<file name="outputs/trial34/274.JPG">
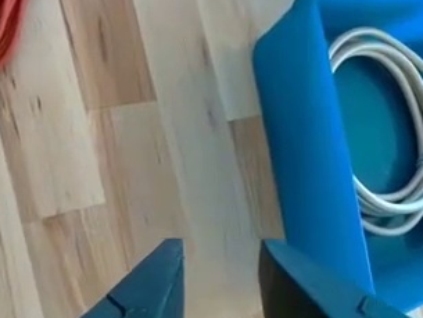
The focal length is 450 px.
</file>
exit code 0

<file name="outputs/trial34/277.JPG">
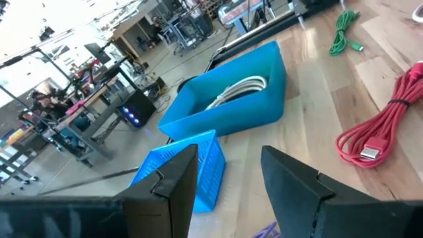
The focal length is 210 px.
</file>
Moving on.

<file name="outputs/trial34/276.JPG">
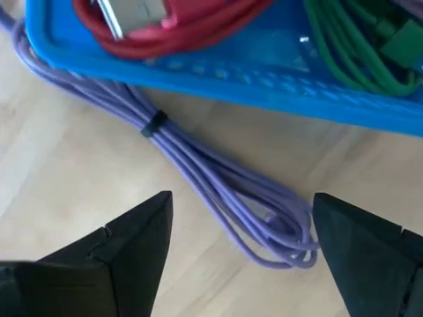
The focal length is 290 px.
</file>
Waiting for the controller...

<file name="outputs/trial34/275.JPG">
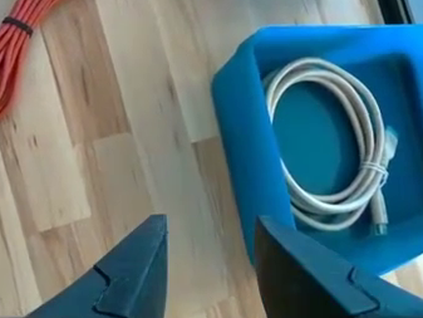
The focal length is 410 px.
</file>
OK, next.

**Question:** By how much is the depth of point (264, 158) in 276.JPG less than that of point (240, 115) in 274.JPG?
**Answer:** 6 in

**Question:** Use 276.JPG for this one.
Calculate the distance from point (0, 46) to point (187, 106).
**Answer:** 3 in

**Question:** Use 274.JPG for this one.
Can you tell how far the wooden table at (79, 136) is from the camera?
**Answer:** 9 in

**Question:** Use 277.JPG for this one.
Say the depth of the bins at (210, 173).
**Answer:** 12 in

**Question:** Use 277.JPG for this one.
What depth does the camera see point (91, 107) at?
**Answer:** 125 in

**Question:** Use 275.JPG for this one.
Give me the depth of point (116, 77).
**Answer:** 11 in

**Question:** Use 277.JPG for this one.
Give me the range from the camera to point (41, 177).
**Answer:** 155 in

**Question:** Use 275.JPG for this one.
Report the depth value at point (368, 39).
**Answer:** 14 in

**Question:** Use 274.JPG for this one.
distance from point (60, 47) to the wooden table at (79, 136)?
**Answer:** 2 in

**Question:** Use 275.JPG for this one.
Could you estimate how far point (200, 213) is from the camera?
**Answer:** 12 in

